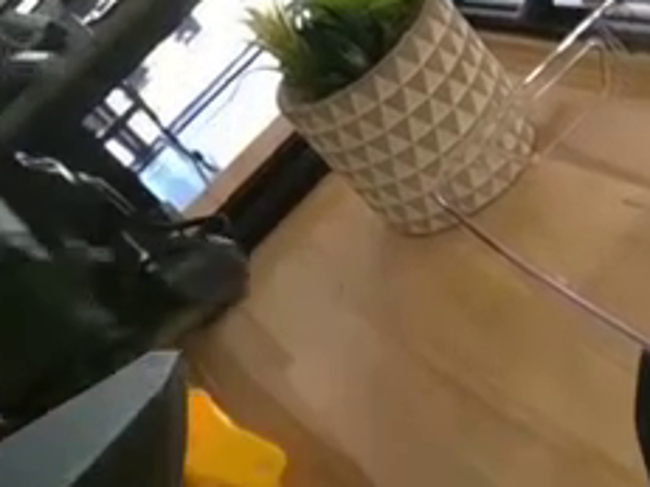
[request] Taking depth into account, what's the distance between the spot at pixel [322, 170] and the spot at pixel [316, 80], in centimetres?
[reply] Straight line: 22.1 centimetres.
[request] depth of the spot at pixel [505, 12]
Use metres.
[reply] It's about 0.737 metres away.
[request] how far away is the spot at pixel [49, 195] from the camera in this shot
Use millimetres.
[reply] I'd say 687 millimetres.
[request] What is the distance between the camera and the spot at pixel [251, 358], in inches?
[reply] Approximately 25.9 inches.
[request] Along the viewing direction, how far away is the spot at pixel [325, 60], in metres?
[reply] I'd say 0.559 metres.
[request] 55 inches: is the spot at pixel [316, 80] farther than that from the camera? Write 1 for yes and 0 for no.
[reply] 0
